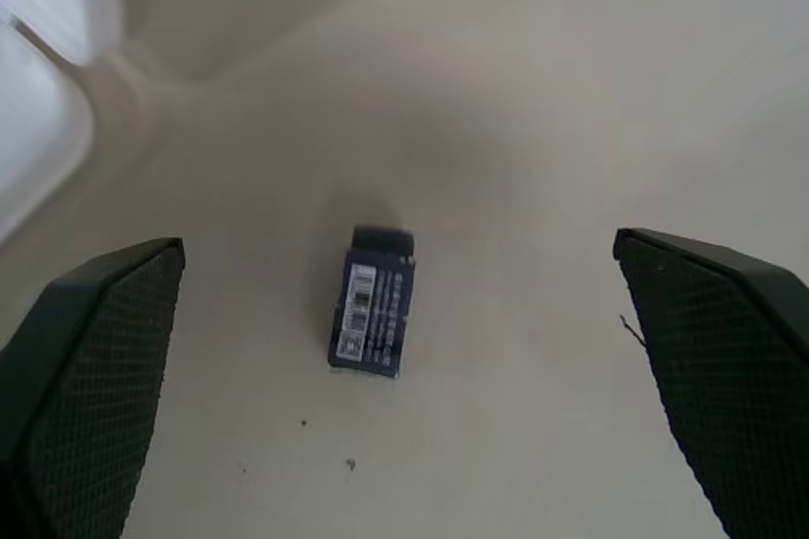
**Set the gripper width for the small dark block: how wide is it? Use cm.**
1.5 centimeters

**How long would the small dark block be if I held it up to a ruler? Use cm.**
3.3 centimeters

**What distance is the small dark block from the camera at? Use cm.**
14.2 centimeters

